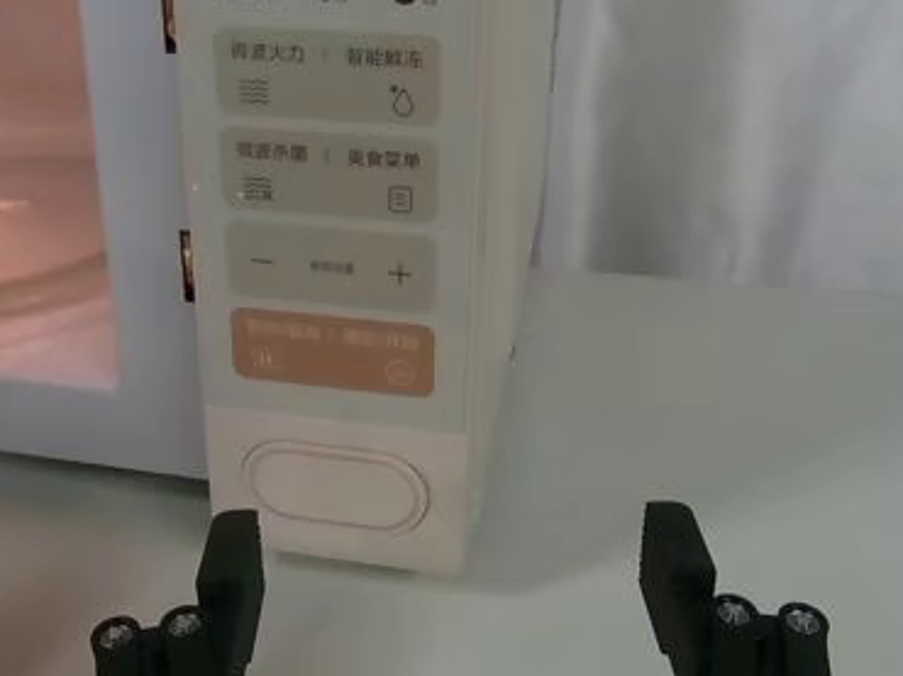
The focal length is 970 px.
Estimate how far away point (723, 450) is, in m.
0.38
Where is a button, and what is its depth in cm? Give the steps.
Pixel: (313, 484)
Edge pixels: (244, 474), (428, 497)
Size in the image = sqrt((428 - 244)^2 + (497 - 474)^2) = 185 px
Real size ≈ 5.7 cm
Depth = focal length * real size / size in the image = 970 * 5.7 / 185 = 29.9 cm
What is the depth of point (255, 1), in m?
0.24
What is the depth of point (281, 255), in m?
0.26
